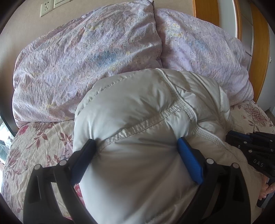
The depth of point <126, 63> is 217 millimeters.
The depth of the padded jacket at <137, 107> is 108 millimeters.
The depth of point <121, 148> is 97 millimeters.
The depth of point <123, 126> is 102 millimeters.
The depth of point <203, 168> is 61 millimeters.
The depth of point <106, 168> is 90 millimeters.
